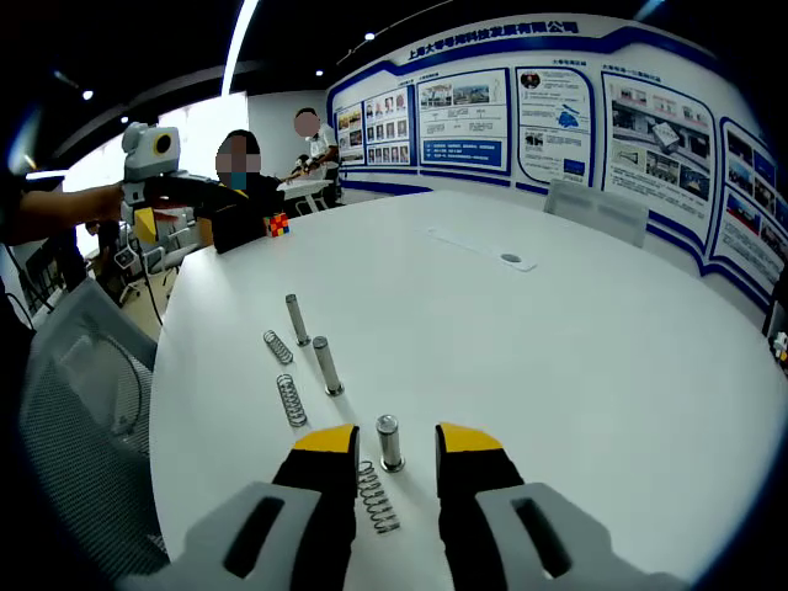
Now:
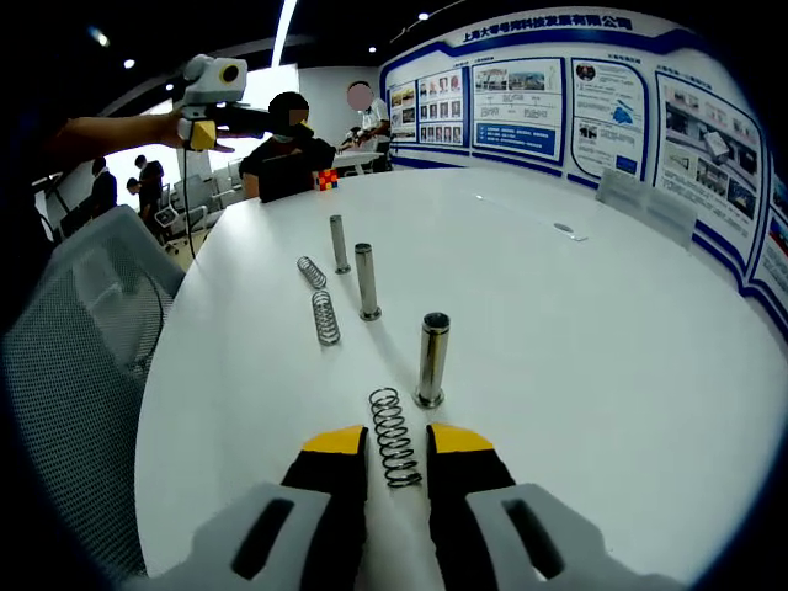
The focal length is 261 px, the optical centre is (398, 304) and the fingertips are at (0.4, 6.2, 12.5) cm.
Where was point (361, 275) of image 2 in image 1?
[320, 360]
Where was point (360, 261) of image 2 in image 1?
[318, 353]
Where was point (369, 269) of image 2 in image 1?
[327, 355]
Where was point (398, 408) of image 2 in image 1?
[374, 475]
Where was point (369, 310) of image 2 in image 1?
[333, 387]
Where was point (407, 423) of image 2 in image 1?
[383, 487]
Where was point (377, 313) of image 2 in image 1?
[340, 389]
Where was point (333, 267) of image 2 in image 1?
[294, 339]
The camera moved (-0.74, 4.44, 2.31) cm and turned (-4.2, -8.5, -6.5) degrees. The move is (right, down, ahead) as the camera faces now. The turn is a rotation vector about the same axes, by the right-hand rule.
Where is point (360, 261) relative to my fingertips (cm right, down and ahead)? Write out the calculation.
Match in image 1: (318, 353)
Lens distortion: small
Without the rotation = (318, 353) rotated by (4.2, 8.5, 6.5) degrees = (356, 325)
Shift in y = 325 - 261 = 64 px
Pixels from centre = 325 - 304 = 21 px
Depth = (focal length * move down - pixels from centre * move ahead) / shift = (261 * 4.44 - 21 * 2.31) / 64 = (1158.84 - 48.51) / 64 = 1110.33 / 64 = 17.3 cm
Right of the camera = (x - centre x) * depth / focal length = (360 - 398) * 17.3 / 261 = -2.5 cm
Down from the camera = (y - centre y) * depth / focal length = (261 - 304) * 17.3 / 261 = -2.9 cm
From the fingertips = (right, down, depth) - fingertips = (-2.5, -2.9, 17.3) - (0.4, 6.2, 12.5) = (-2.9, -9.1, 4.8) cm
If I closed now, would that point be between the fingertips? no
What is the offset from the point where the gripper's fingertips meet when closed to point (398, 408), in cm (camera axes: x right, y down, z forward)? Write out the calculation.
Match in image 1: (374, 475)
Lens distortion: too large to triangulate
Depth by eye ≈ 13.5 cm
Right of the camera ≈ 0.0 cm
Down from the camera ≈ 5.7 cm
From the fingertips = (right, down, depth) - fingertips = (0.0, 5.7, 13.5) - (0.4, 6.2, 12.5) = (-0.4, -0.5, 1.0) cm
If I closed now, would that point be between the fingertips? maybe
